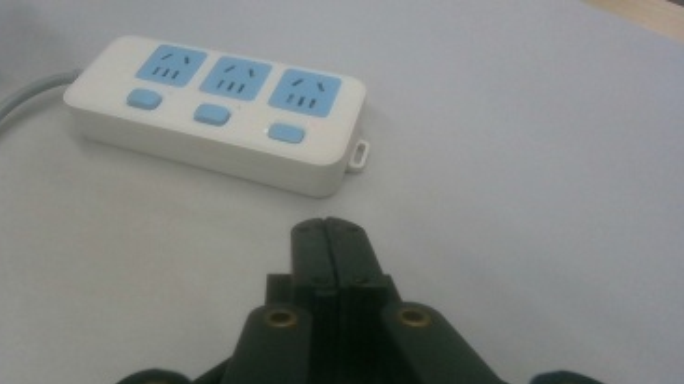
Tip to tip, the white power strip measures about 17.6 centimeters.
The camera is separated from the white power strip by 21.7 centimeters.
